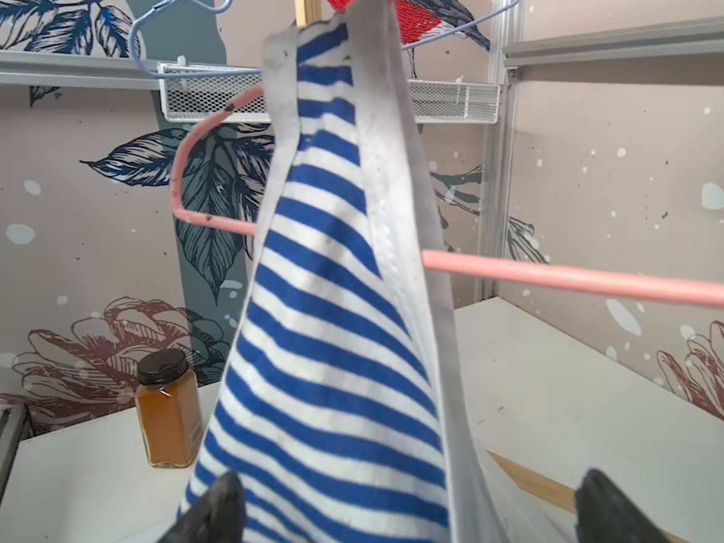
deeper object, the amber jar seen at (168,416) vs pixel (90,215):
pixel (90,215)
